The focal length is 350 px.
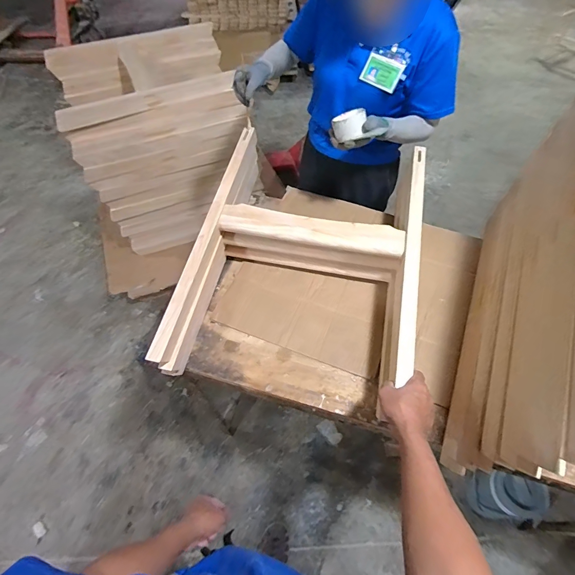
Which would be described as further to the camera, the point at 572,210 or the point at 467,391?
the point at 467,391

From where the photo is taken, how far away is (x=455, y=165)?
2404 mm

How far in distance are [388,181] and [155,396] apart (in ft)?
4.24

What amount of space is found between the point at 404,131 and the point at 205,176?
3.313ft

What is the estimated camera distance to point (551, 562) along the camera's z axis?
1.23m

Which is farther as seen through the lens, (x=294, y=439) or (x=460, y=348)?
(x=294, y=439)

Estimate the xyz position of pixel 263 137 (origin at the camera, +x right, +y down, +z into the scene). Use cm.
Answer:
(-17.0, -104.6, 243.1)

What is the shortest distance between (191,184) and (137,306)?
0.69m

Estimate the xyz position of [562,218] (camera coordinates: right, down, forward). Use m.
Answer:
(0.459, -0.114, 0.582)

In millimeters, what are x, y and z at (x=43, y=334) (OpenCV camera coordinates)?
(-1189, 229, 1703)

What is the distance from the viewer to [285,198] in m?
1.13

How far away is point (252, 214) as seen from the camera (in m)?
0.85

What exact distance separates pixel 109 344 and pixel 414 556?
1677mm

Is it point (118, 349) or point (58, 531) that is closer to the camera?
point (58, 531)

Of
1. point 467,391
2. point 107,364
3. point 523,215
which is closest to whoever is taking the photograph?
point 467,391

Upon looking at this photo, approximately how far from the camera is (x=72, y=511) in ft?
4.27

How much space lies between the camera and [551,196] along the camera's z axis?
2.172 ft

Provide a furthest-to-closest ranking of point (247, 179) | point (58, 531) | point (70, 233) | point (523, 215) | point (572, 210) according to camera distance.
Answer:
1. point (70, 233)
2. point (58, 531)
3. point (247, 179)
4. point (523, 215)
5. point (572, 210)

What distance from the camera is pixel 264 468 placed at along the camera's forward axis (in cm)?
138.7

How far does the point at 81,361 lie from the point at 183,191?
94.0cm

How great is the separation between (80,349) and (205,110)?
49.32 inches

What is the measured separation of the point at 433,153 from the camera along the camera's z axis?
241.1 cm

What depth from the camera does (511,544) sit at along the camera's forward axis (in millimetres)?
1299
